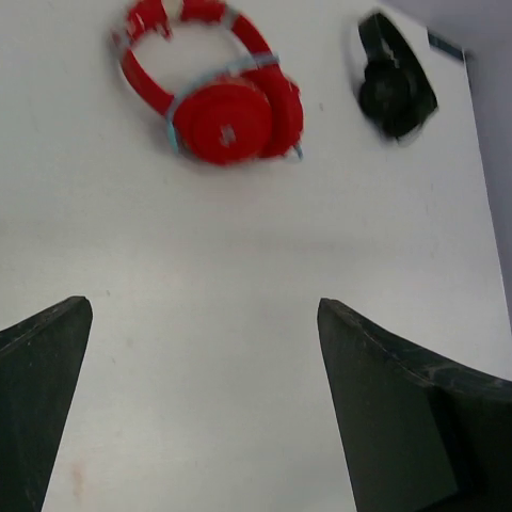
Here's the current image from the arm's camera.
The headphones near (238,114) is on the left or the right of the end effector?
right
Depth to the headphones near (238,114), please. Report lengths in m. Roughly is fine. Number only.
0.36
